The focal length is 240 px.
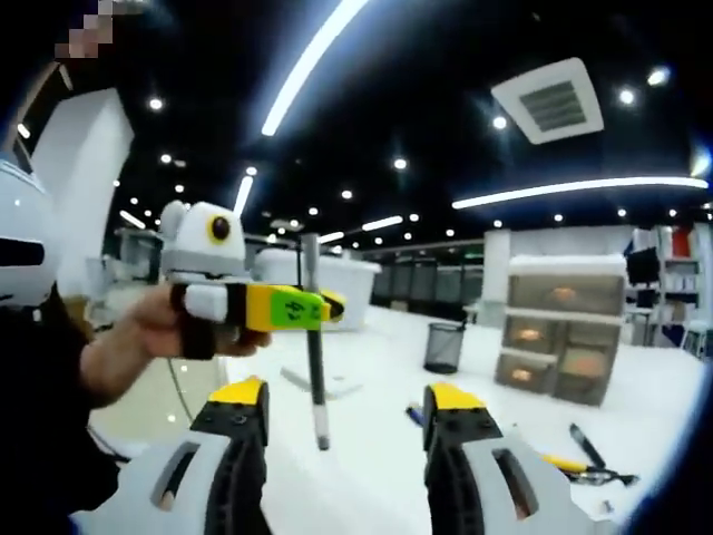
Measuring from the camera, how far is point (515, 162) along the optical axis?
238.9 cm

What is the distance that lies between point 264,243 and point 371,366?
19.443 feet

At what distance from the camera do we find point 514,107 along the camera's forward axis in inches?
47.96

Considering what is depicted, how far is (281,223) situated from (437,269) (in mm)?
3981

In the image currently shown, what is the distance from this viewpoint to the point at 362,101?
202.6cm

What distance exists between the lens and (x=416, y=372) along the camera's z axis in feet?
1.420

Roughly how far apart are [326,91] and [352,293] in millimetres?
2252

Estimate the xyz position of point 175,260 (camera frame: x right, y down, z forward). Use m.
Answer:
(-0.144, -0.013, 0.157)

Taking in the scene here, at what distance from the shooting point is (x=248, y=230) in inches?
223.43

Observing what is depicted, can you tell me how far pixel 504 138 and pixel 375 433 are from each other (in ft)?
10.345

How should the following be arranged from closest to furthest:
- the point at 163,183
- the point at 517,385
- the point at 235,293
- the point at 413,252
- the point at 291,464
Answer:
the point at 235,293 < the point at 291,464 < the point at 517,385 < the point at 163,183 < the point at 413,252

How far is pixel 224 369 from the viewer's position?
0.340 m

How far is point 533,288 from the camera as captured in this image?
297 mm

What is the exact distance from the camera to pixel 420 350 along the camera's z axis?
0.615 m

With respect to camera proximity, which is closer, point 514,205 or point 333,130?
point 333,130

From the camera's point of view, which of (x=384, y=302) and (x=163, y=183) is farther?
(x=384, y=302)

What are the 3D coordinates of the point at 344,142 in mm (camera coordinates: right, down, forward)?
(-69, -1795, 2823)
